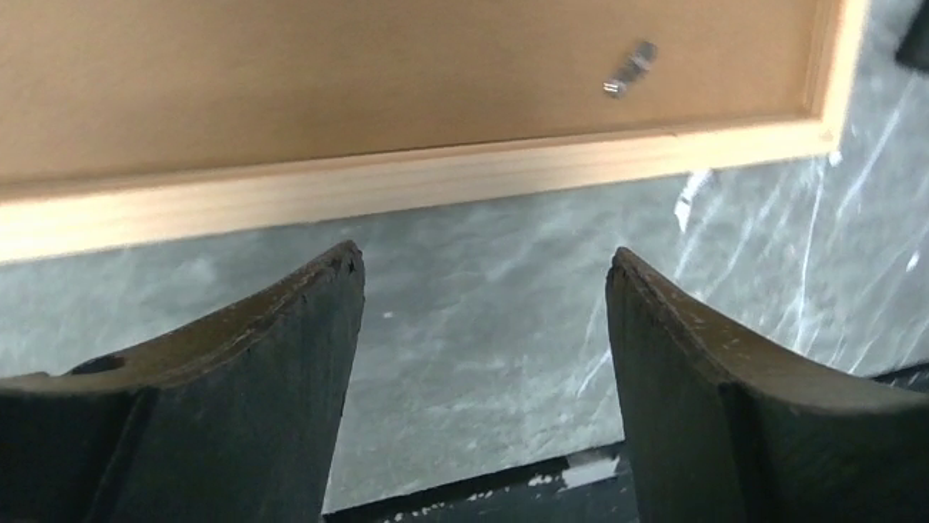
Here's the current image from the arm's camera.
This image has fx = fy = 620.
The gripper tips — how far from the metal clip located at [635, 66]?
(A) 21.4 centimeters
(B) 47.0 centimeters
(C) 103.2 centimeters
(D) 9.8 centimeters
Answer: (D) 9.8 centimeters
